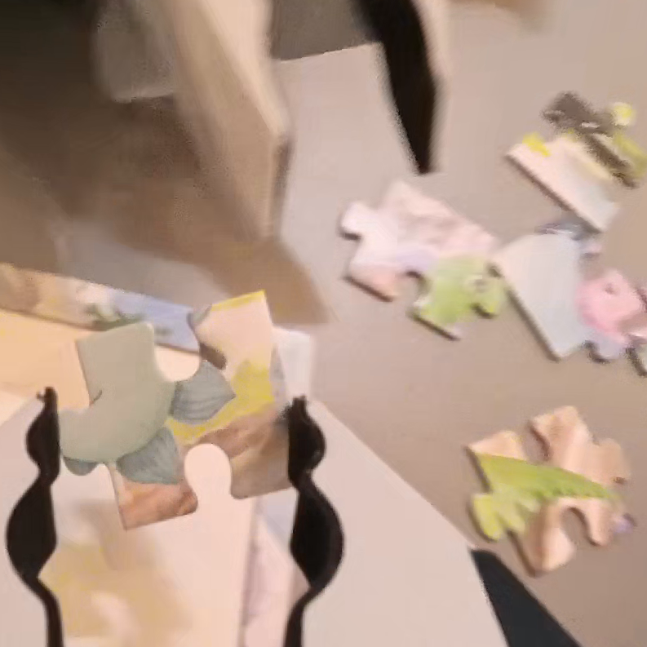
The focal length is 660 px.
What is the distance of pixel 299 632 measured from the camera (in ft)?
0.242

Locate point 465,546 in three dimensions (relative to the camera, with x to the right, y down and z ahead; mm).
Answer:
(19, 32, 93)

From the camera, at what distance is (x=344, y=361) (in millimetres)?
230

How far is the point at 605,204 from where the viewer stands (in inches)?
11.89

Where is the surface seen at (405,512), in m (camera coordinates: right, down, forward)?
(0.012, 0.029, 0.099)

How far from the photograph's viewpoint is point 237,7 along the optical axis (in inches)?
6.19

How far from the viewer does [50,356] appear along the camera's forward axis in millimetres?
192

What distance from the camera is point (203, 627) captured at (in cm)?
17.4

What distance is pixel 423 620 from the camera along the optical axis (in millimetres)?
79

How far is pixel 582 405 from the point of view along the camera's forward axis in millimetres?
258

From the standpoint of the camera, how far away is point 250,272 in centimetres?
23.1
